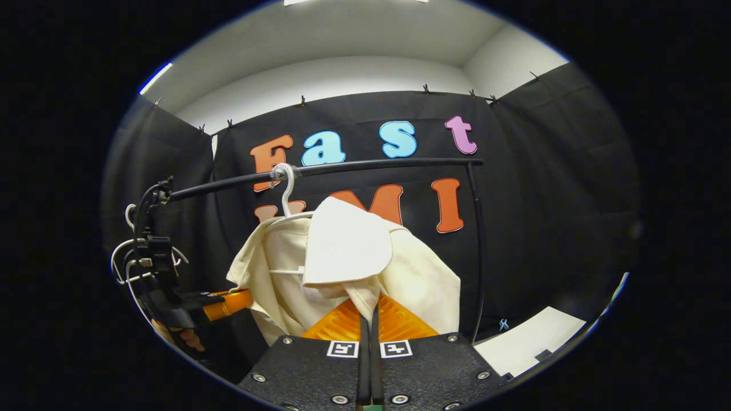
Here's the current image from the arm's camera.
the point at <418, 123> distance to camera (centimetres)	92.4
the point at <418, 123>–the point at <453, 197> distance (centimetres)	52.8
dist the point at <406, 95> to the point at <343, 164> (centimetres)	102.9
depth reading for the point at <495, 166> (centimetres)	89.4
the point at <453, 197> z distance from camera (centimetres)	89.5
